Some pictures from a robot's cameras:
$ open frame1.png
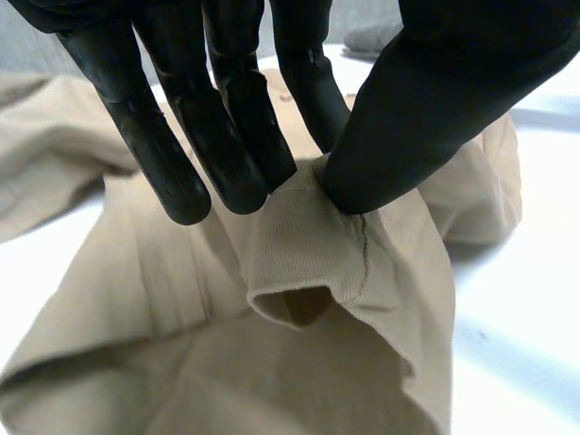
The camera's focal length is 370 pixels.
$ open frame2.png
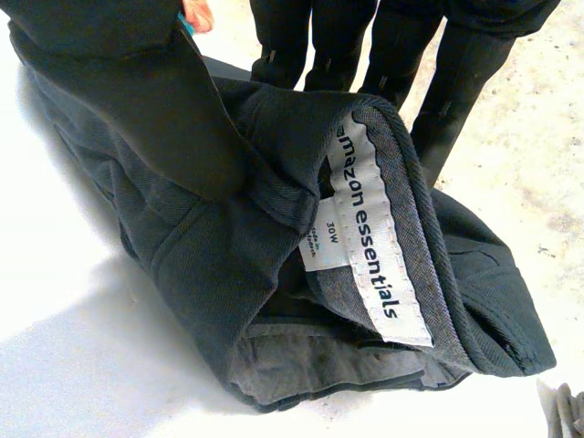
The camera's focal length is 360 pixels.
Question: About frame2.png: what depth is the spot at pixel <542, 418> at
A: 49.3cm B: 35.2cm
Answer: B: 35.2cm

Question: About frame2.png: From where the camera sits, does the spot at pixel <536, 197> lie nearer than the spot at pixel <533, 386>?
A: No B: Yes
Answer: A: No

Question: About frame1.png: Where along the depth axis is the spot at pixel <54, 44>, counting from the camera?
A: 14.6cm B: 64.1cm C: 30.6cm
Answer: B: 64.1cm

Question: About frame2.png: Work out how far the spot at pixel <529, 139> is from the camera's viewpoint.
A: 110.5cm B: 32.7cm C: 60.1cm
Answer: C: 60.1cm

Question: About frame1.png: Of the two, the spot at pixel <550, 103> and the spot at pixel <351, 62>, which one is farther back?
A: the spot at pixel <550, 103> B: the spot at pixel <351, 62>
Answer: B: the spot at pixel <351, 62>

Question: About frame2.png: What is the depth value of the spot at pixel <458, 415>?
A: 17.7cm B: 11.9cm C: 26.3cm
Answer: C: 26.3cm

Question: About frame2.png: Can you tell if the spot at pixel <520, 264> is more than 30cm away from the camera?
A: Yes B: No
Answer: A: Yes

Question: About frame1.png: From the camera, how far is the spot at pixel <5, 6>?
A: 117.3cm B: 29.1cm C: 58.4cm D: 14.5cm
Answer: C: 58.4cm

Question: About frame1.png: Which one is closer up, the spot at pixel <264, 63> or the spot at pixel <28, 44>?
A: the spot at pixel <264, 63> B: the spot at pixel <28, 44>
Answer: B: the spot at pixel <28, 44>

